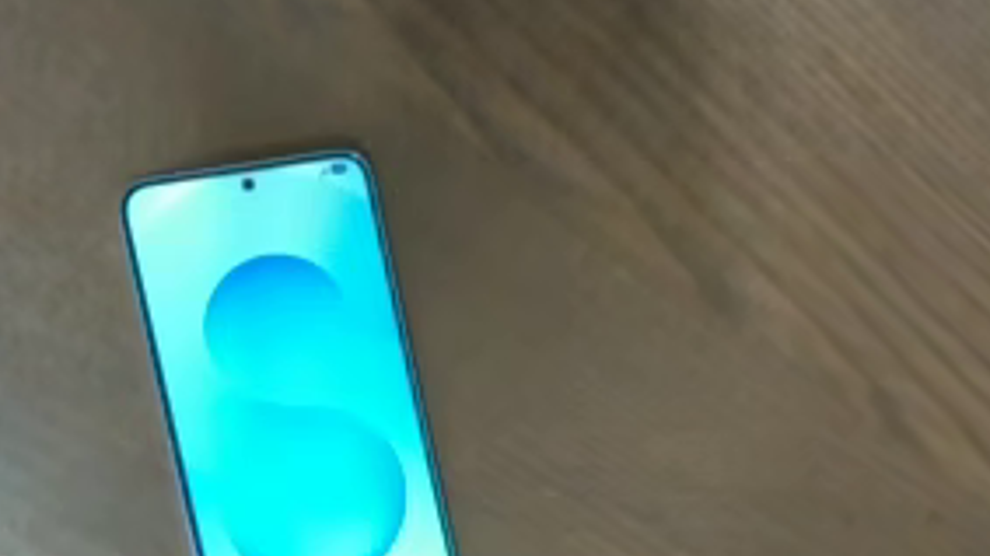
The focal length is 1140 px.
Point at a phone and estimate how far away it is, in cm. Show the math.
Location: (260, 250)
Opposite edges: (172, 448), (418, 394)
Span in pixels = sqrt((418 - 172)**2 + (448 - 394)**2) = 252 px
Real span ~ 6.8 cm
Depth = focal length * real span / span in pixels = 1140 * 6.8 / 252 = 30.8 cm
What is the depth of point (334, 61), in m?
0.334
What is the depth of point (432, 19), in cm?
34.7
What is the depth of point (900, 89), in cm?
42.3
